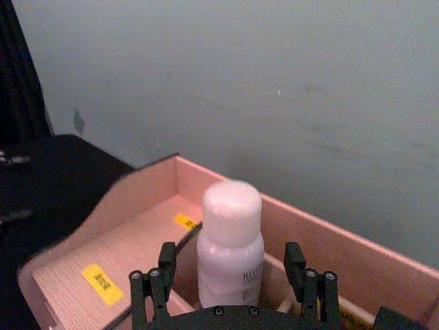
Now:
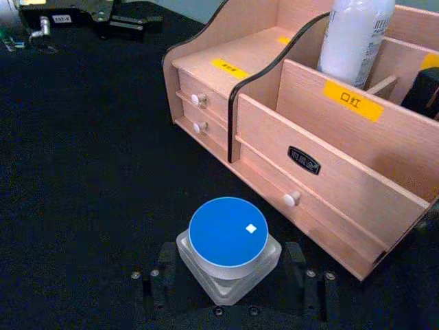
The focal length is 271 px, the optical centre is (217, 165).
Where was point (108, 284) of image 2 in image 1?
out of view
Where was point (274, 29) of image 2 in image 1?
[174, 200]
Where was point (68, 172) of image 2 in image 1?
out of view
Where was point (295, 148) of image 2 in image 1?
out of view
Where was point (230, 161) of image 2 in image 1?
out of view
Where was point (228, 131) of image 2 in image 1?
out of view
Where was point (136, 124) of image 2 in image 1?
out of view
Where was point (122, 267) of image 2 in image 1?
out of view
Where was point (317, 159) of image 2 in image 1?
out of view
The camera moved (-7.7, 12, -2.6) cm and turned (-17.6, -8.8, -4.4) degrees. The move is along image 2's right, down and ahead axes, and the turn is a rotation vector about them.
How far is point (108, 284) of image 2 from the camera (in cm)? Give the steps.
In image 1: out of view, so can't triangulate
Estimated depth ≈ 21.3 cm
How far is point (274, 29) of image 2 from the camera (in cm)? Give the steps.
In image 1: (174, 200)
Lens distortion: small
Without the rotation = (174, 200) rotated by (17.6, 8.8, 4.4) degrees = (217, 114)
Parallax in y = 114 − 29 = 85 px
Pixels from centre = 114 − 165 = -51 px
Depth = (focal length × move down − pixels from centre × move ahead) ÷ parallax = (271 × 12 − (-51) × (-2.6)) ÷ 85 = (3252 − 132.6) ÷ 85 = 3119.4 ÷ 85 = 36.7 cm
